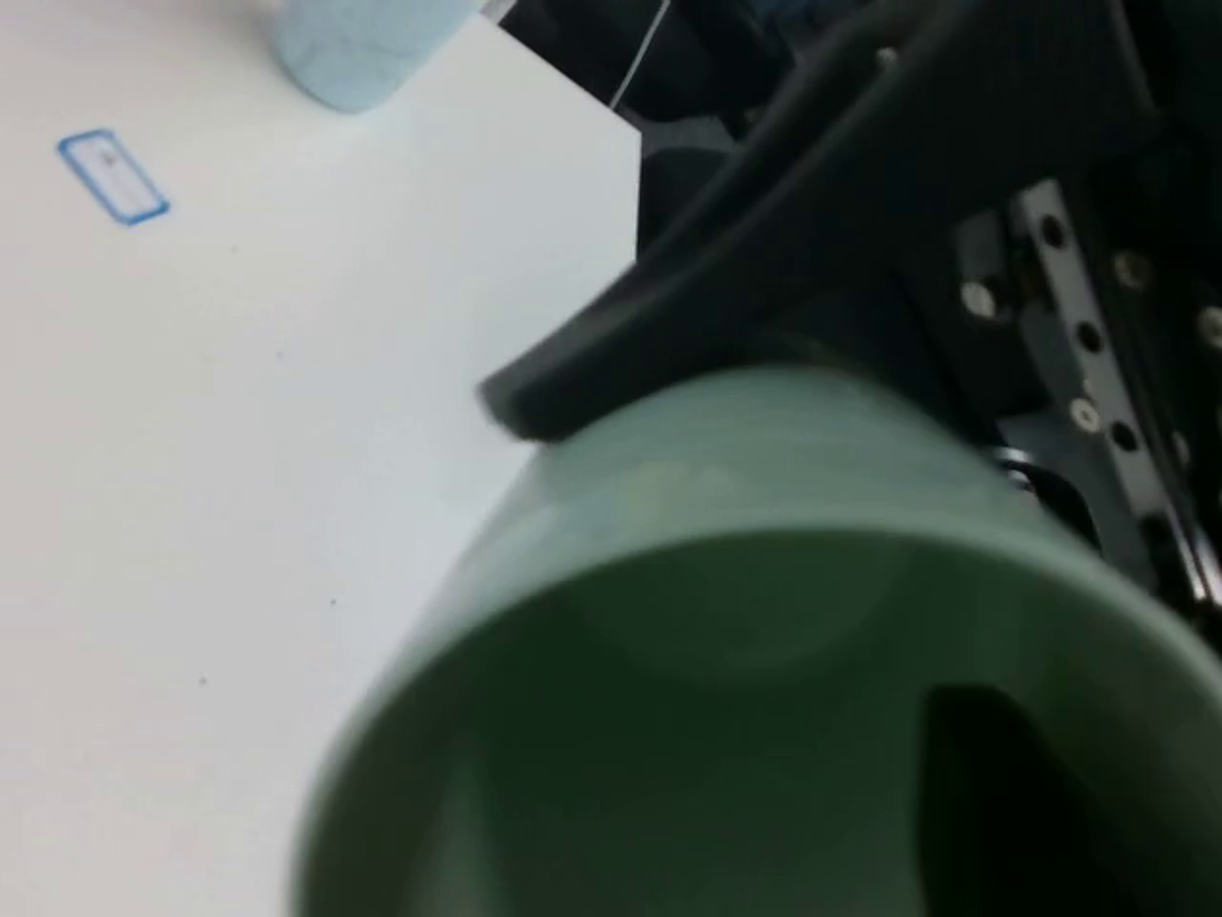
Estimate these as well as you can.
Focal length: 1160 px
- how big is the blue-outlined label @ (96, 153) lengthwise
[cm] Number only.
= 4
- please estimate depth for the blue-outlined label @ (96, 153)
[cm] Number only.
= 42
